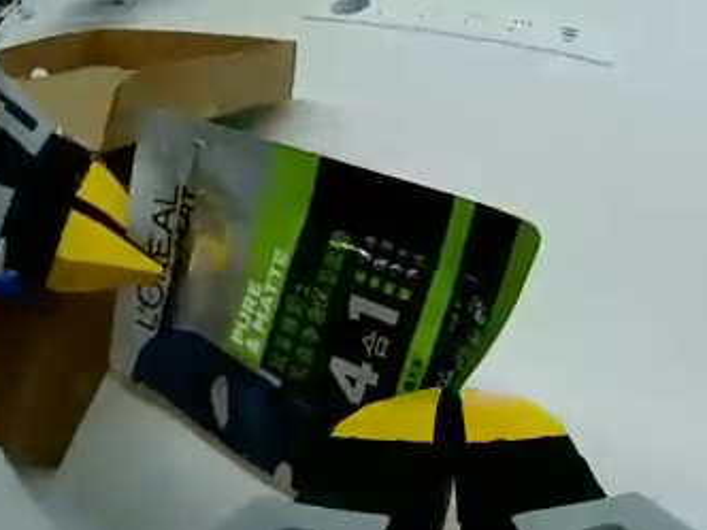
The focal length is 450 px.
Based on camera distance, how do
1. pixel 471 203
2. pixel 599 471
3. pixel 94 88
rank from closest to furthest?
pixel 471 203, pixel 599 471, pixel 94 88

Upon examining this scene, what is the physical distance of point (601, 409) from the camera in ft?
0.529

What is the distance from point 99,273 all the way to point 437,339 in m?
0.117

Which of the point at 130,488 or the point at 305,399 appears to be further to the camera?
the point at 130,488

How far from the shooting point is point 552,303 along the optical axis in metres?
0.192

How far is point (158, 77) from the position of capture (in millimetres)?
185

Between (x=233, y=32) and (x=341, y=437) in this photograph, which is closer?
(x=341, y=437)

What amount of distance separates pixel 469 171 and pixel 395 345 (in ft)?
0.477

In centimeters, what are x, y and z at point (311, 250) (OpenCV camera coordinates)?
(-1.4, -0.5, 14.6)

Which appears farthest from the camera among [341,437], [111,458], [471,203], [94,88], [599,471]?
[94,88]

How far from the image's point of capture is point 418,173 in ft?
0.825

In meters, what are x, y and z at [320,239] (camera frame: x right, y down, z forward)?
(-0.011, -0.008, 0.145)

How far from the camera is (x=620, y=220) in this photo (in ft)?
0.672

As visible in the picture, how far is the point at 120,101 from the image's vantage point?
0.173m

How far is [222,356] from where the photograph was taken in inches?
6.49

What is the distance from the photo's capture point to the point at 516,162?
240 mm

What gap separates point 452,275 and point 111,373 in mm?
202

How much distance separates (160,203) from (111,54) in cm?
34.4

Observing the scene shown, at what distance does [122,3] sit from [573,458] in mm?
813

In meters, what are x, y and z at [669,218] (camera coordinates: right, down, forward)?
(0.169, -0.020, 0.197)

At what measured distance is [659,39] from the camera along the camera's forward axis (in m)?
0.281

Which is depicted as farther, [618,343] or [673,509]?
[618,343]

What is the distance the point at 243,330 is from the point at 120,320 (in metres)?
0.070
